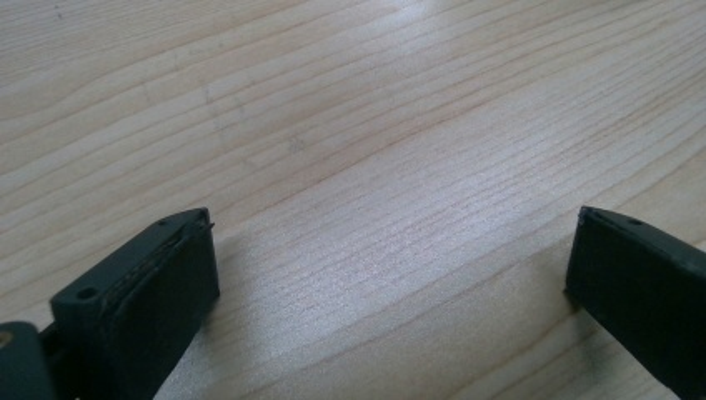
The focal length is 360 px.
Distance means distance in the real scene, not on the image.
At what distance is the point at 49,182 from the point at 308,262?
8.6 cm

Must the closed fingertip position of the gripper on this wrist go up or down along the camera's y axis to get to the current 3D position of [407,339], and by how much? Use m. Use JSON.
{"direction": "down", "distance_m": 0.028}

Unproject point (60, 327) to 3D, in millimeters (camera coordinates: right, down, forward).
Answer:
(-43, 19, 53)

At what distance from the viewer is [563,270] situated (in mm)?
98

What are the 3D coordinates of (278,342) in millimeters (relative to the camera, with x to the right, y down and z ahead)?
(-19, 36, 92)

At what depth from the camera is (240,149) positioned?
0.378ft

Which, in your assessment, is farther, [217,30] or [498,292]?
[217,30]

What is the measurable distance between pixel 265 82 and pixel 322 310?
80 mm

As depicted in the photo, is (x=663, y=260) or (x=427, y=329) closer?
(x=663, y=260)

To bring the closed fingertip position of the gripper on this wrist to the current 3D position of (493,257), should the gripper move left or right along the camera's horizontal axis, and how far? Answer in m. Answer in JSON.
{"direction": "right", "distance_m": 0.029}

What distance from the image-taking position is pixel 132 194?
109 millimetres

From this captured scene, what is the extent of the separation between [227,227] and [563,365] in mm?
95

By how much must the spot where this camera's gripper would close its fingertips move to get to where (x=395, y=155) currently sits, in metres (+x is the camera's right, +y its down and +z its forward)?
(0.004, -0.021, 0.000)

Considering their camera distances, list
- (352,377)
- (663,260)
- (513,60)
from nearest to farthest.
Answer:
(663,260)
(352,377)
(513,60)

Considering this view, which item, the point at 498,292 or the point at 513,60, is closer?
the point at 498,292

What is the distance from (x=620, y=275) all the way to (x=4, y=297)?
150mm

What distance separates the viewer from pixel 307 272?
0.325 feet

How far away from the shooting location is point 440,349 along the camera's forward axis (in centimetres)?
9.0

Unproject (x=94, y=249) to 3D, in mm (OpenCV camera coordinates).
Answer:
(-74, 14, 102)

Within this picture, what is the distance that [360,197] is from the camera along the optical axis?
10.8 centimetres

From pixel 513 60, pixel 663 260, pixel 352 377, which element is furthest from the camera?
pixel 513 60

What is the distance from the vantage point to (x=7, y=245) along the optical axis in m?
0.103

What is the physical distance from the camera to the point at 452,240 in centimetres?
10.2

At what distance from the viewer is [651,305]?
6.5 centimetres

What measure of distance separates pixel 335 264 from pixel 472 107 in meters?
0.070

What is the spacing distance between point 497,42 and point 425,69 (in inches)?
1.21

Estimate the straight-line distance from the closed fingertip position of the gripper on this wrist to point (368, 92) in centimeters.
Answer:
4.6
